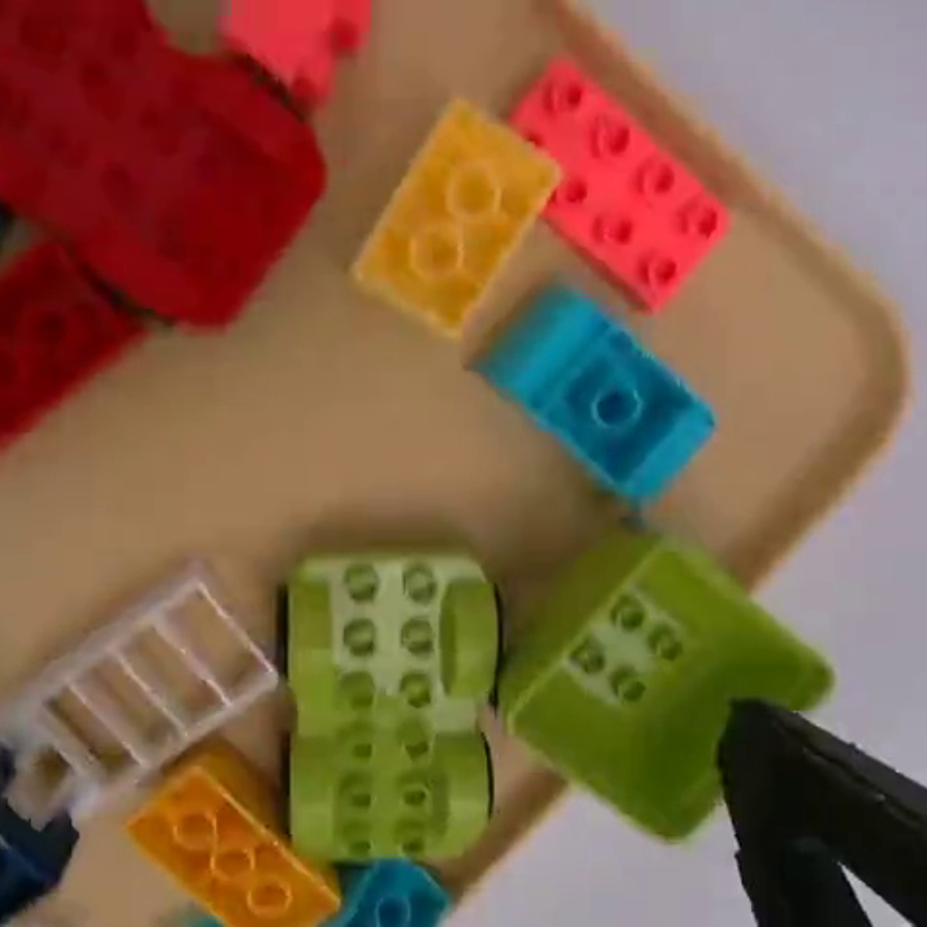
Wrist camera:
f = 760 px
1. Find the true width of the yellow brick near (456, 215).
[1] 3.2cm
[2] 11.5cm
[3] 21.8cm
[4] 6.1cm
[1] 3.2cm
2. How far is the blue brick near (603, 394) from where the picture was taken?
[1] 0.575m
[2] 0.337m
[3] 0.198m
[3] 0.198m
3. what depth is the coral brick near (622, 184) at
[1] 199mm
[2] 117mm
[1] 199mm
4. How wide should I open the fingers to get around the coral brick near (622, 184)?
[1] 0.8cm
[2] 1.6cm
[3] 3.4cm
[3] 3.4cm
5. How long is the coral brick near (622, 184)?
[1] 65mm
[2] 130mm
[1] 65mm
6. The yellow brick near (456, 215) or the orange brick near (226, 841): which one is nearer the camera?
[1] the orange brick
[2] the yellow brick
[2] the yellow brick
